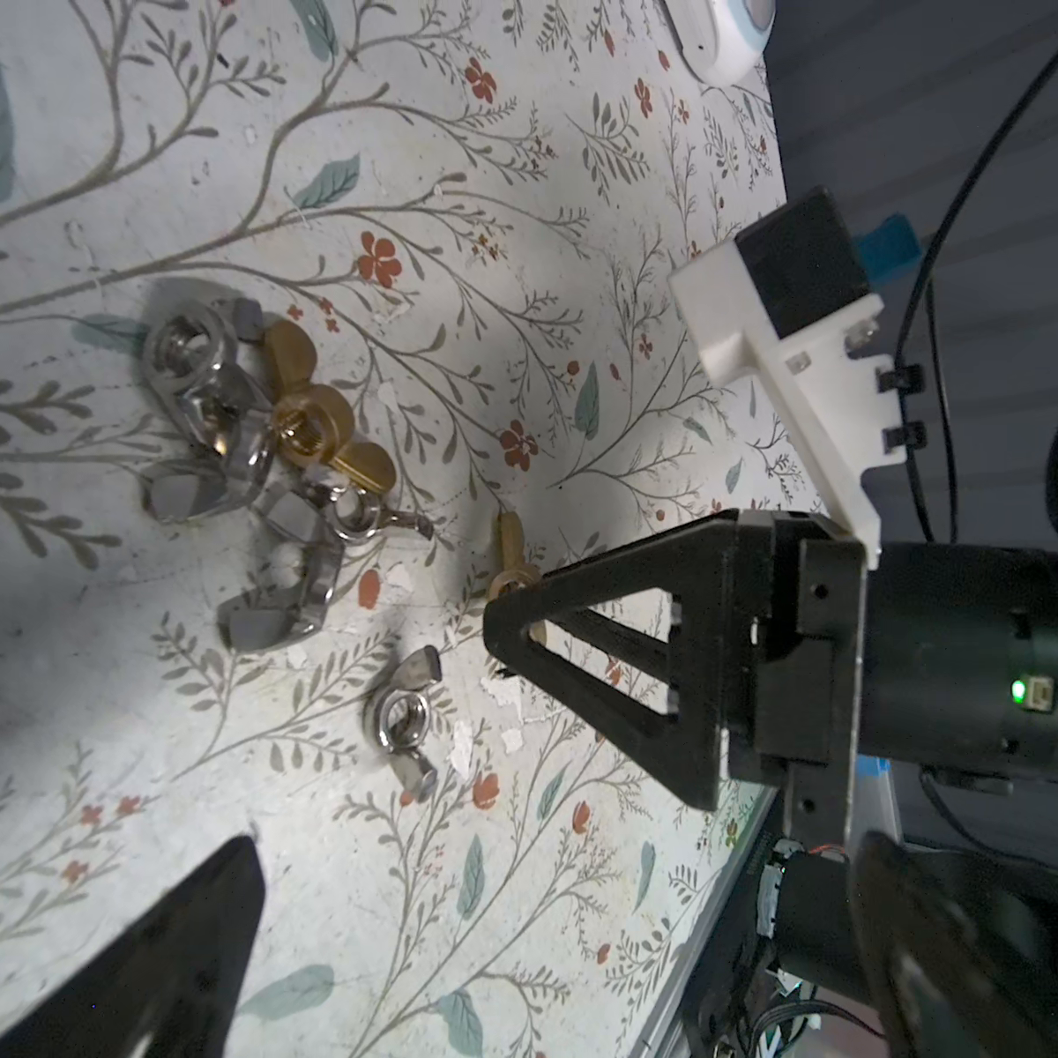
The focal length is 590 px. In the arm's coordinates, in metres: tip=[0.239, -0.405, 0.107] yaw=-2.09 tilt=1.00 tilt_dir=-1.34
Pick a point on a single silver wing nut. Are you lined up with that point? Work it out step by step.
Single silver wing nut: pixel (411, 724)
Spot straight below the gripper: (279, 779)
Offset right in the image: about 0.036 m
Offset up in the image: about 0.009 m
Image right, in the arm's axes = (cos(yaw), sin(yaw)) = (cos(-2.09), sin(-2.09)) = (-0.496, -0.868)
Image up, in the arm's axes = (-sin(yaw), cos(yaw)) = (0.868, -0.496)
Move = offset right * image right + offset up * image up = 0.036 * (-0.496, -0.868) + 0.009 * (0.868, -0.496) = (-0.010, -0.036) m
New position = tip + move = (0.239, -0.405) + (-0.010, -0.036) = (0.229, -0.441) m
Length of the move = sqrt((-0.010)^2 + (-0.036)^2) = 0.037 m
Lined up (within 0.02 m)? 0.037 >= 0.02, so no
